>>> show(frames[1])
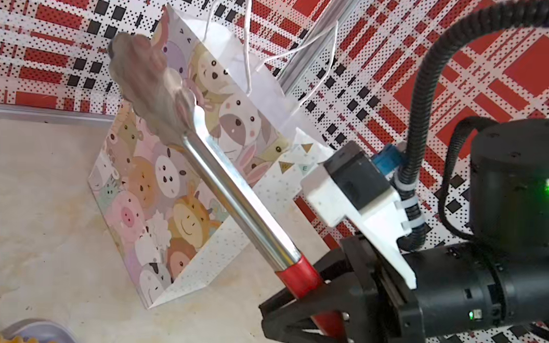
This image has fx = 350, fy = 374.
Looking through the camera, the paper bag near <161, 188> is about 398 millimeters away.
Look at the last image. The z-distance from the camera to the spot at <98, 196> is 468 millimeters.
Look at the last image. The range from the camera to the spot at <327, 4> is 852 millimeters.
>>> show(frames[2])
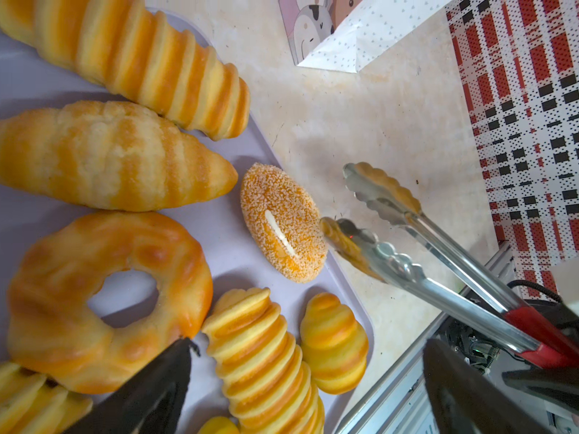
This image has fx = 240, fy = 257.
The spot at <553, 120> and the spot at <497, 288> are 570 millimeters apart.
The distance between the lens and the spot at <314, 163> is 285 millimeters.
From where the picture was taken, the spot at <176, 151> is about 169 millimeters away.
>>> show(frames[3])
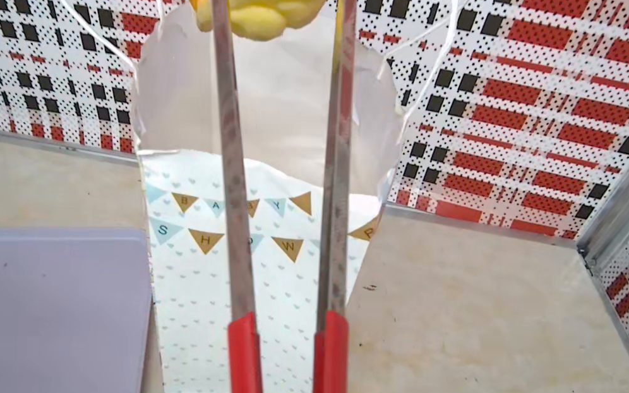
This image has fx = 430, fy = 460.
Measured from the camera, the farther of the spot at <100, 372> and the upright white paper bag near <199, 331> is the spot at <100, 372>.
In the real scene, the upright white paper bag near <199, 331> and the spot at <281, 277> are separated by 73 millimeters, point to point.
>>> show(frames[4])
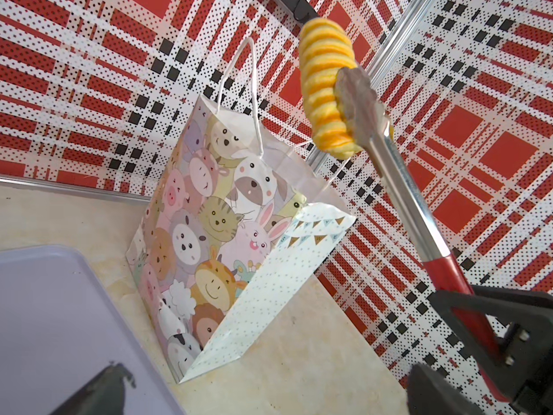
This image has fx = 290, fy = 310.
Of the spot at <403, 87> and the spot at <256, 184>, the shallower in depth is the spot at <256, 184>.
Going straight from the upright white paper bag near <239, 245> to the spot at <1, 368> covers 244 millimeters.
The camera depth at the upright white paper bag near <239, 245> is 311 millimeters.
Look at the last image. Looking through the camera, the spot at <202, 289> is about 336 millimeters away.
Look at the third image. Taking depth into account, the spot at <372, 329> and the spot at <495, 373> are 130 millimeters apart.
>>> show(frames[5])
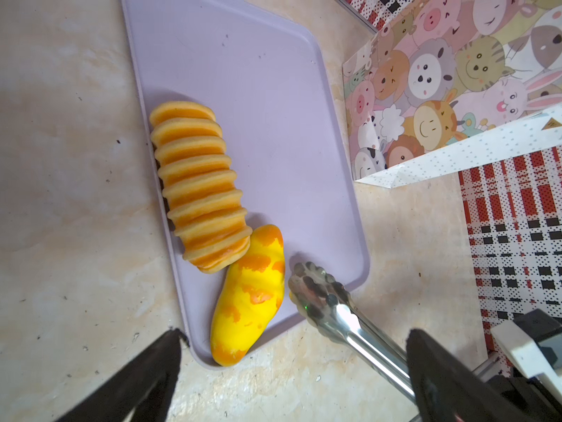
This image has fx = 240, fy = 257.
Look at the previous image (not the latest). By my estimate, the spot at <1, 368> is 263 millimeters from the camera.
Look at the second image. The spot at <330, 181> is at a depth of 295 millimeters.
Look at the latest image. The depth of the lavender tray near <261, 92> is 309 millimeters.
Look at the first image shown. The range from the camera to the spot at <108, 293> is 387 millimeters.
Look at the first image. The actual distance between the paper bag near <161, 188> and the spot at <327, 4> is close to 633 millimeters.
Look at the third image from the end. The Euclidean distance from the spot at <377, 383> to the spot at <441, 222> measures 292 millimeters.
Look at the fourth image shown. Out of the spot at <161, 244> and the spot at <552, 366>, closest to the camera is the spot at <552, 366>.
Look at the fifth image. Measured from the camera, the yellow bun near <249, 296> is 218 millimeters away.
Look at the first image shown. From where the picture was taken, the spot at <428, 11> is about 783 millimeters away.
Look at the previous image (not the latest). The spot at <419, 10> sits 749 millimeters from the camera.
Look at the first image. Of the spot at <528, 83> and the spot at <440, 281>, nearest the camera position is the spot at <440, 281>.
